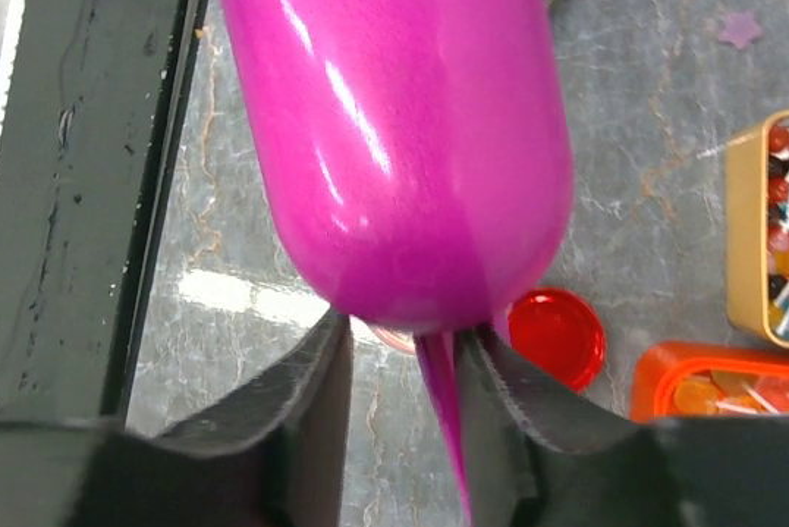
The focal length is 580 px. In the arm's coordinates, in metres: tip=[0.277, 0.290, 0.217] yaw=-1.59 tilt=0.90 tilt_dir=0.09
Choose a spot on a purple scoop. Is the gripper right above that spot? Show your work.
Purple scoop: at (386, 12)
Spot straight below the gripper: (403, 325)
Error right in the picture ≈ 0.006 m (measured parallel to the ground, though from here the point appears left of the landing spot)
Error up in the picture ≈ 0.059 m
Picture right, in the arm's axes = (cos(yaw), sin(yaw)) = (cos(-1.59), sin(-1.59)) = (-0.019, -1.000)
Picture up, in the arm's axes = (-sin(yaw), cos(yaw)) = (1.000, -0.019)
Move = error right × picture right + error up × picture up = 0.006 × (-0.019, -1.000) + 0.059 × (1.000, -0.019) = (0.059, -0.007) m
Goal = tip + move = (0.277, 0.290) + (0.059, -0.007) = (0.336, 0.283) m
Distance to move = √(0.059² + (-0.007)²) = 0.059 m
Lined up (within 0.02 m)? 0.059 ≥ 0.02, so no
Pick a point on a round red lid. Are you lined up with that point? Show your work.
Round red lid: at (555, 331)
Spot straight below the gripper: (403, 325)
Error right in the picture ≈ 0.060 m
Error up in the picture ≈ -0.025 m
Picture right, in the arm's axes = (cos(yaw), sin(yaw)) = (cos(-1.59), sin(-1.59)) = (-0.019, -1.000)
Picture up, in the arm's axes = (-sin(yaw), cos(yaw)) = (1.000, -0.019)
Move = error right × picture right + error up × picture up = 0.060 × (-0.019, -1.000) + (-0.025) × (1.000, -0.019) = (-0.026, -0.060) m
Goal = tip + move = (0.277, 0.290) + (-0.026, -0.060) = (0.251, 0.230) m
Distance to move = √((-0.026)² + (-0.060)²) = 0.065 m
Lined up (within 0.02 m)? 0.065 ≥ 0.02, so no
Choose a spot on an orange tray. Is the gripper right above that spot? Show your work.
Orange tray: at (669, 364)
Spot straight below the gripper: (403, 325)
Error right in the picture ≈ 0.113 m
Error up in the picture ≈ -0.037 m
Picture right, in the arm's axes = (cos(yaw), sin(yaw)) = (cos(-1.59), sin(-1.59)) = (-0.019, -1.000)
Picture up, in the arm's axes = (-sin(yaw), cos(yaw)) = (1.000, -0.019)
Move = error right × picture right + error up × picture up = 0.113 × (-0.019, -1.000) + (-0.037) × (1.000, -0.019) = (-0.039, -0.112) m
Goal = tip + move = (0.277, 0.290) + (-0.039, -0.112) = (0.238, 0.178) m
Distance to move = √((-0.039)² + (-0.112)²) = 0.119 m
Lined up (within 0.02 m)? 0.119 ≥ 0.02, so no
